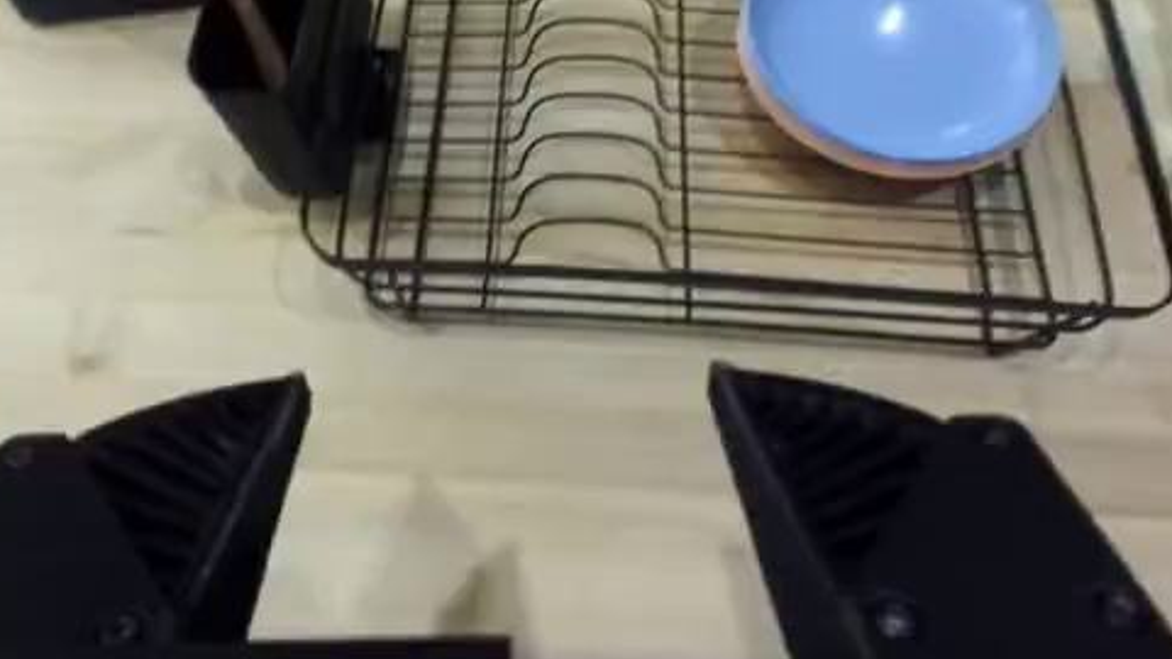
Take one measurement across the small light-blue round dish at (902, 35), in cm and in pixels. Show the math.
Physical span ≈ 17.7 cm
Edge pixels: (741, 36), (1058, 36)
Apparent span = 1058 − 741 = 317 px
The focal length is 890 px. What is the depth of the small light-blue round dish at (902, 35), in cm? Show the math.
Depth = focal length × physical span / apparent span = 890 × 17.7 / 317 = 49.7 cm
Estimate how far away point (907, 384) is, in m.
0.475
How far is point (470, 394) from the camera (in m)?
0.479
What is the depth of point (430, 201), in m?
0.528
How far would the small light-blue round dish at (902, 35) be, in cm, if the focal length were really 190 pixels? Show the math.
Depth = focal length × physical span / apparent span = 190 × 17.7 / 317 = 10.6 cm
